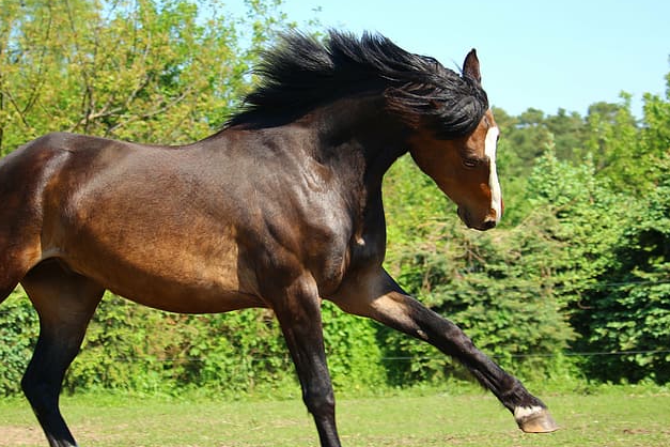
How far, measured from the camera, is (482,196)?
594 cm

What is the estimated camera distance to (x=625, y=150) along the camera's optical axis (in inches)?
1798

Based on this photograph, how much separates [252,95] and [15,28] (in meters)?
17.8

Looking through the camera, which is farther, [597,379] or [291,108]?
[597,379]

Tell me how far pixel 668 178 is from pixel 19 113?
12749 millimetres

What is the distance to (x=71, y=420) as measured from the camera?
38.9 feet

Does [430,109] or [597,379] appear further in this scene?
[597,379]

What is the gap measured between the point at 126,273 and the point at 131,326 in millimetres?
9810

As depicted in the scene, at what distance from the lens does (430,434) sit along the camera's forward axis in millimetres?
9485

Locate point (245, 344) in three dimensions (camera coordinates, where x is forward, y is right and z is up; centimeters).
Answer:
(1572, -151, -204)

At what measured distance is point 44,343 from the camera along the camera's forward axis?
6.35 metres

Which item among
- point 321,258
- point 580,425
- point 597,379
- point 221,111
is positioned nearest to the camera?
point 321,258

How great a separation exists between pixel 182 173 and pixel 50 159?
0.90m

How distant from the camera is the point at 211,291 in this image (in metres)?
5.79

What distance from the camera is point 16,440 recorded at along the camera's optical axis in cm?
941

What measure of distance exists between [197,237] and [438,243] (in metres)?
11.7

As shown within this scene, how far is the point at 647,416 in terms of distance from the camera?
36.5 feet

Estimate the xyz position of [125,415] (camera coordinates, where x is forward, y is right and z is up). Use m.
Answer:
(12.65, -2.85, -2.61)

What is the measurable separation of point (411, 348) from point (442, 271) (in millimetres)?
1481

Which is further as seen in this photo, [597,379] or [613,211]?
[613,211]

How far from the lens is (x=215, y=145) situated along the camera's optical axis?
19.7ft

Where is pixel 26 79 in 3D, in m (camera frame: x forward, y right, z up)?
(20.45, -6.77, 3.15)

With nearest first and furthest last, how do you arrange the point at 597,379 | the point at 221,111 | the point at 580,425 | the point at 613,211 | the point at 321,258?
1. the point at 321,258
2. the point at 580,425
3. the point at 597,379
4. the point at 613,211
5. the point at 221,111
